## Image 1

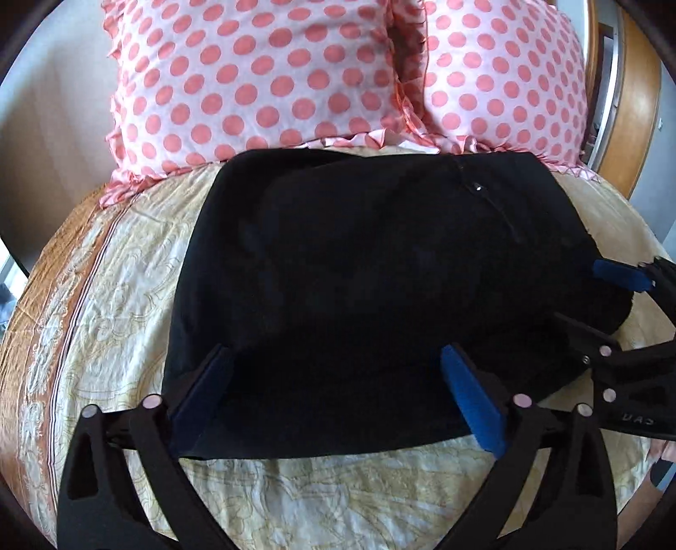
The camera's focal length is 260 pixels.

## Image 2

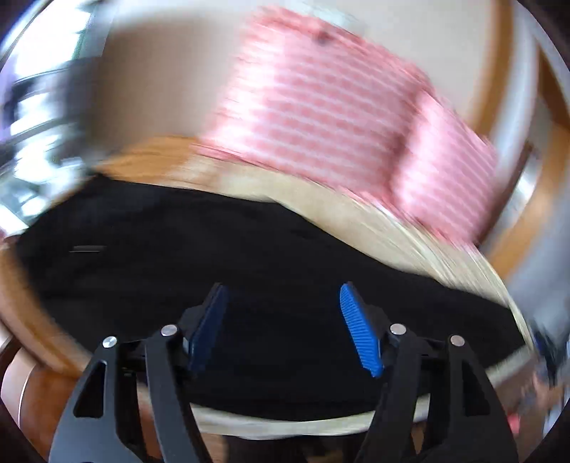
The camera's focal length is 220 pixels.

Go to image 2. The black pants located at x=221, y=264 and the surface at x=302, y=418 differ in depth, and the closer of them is the surface at x=302, y=418.
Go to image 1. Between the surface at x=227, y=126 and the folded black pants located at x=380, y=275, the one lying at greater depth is the surface at x=227, y=126.
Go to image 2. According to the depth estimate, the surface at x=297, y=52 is 39.7 cm from the camera.
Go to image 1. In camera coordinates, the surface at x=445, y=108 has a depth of 30.2 cm.
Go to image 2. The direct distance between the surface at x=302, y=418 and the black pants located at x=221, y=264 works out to 16.4 cm.
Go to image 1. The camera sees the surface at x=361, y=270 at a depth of 13.6 cm.
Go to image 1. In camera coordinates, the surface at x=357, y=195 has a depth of 17.0 cm.
